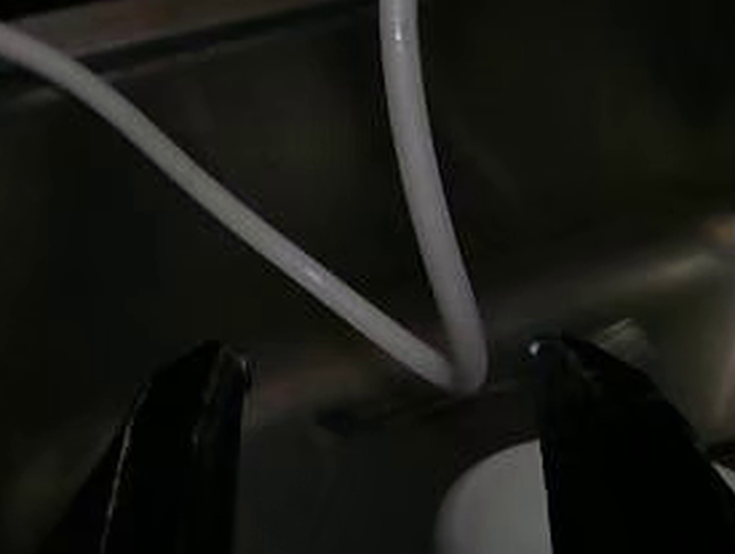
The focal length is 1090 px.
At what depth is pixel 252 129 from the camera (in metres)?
0.397

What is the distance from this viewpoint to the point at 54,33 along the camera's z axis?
1.186 ft

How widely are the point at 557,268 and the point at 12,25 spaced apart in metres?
0.278

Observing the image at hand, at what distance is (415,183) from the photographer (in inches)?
12.53

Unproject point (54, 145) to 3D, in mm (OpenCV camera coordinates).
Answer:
(-107, -45, 367)

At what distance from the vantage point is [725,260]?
0.559m

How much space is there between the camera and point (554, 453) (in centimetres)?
10.1

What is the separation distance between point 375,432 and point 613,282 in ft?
0.460

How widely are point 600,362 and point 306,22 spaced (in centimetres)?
30.6

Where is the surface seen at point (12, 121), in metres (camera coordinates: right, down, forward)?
(-0.118, -0.052, 0.357)

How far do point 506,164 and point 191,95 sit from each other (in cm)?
14.9

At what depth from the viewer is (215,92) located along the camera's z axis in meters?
0.384

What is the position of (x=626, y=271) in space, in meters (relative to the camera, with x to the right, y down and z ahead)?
(0.126, -0.003, 0.537)

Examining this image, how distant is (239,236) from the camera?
1.276 feet

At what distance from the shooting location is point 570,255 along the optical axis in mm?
522

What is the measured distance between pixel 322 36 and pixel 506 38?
3.14 inches

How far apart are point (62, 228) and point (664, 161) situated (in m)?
0.278

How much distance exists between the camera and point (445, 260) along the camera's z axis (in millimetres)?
319
